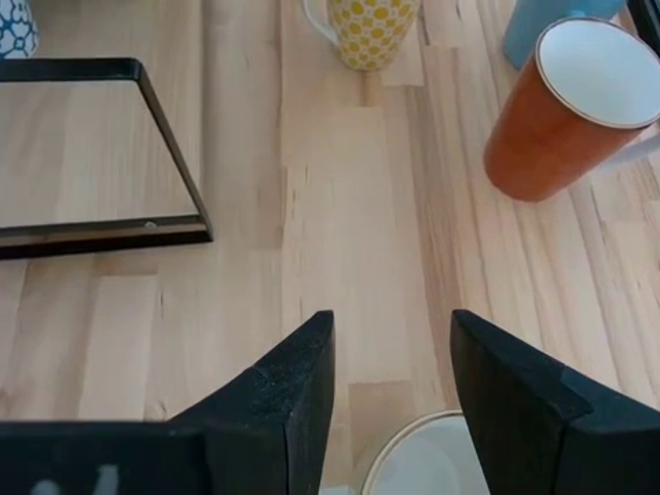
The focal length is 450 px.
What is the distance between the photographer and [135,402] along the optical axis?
306 millimetres

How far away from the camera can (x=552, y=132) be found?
0.296m

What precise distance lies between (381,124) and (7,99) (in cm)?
28.7

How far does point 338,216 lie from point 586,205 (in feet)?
0.732

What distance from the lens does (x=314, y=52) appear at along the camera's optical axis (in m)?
0.428

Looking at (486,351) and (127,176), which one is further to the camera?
(127,176)

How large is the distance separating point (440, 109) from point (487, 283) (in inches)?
6.77

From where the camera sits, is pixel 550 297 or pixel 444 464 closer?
pixel 444 464

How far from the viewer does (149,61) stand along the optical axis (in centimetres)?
35.8

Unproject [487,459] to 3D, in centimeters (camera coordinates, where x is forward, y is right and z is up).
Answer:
(8.3, 3.0, -4.1)

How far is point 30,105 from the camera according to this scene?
13.24 inches

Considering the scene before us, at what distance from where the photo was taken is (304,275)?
0.345 metres

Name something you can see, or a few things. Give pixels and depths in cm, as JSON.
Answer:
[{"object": "yellow-dotted mug", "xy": [366, 28], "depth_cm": 36.7}]

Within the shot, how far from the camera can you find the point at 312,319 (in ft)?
0.331

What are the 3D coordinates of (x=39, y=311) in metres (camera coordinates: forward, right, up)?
(0.325, -0.203, -0.045)

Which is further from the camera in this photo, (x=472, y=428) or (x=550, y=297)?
(x=550, y=297)

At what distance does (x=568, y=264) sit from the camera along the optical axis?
0.361m

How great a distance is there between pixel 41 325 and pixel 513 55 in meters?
0.468
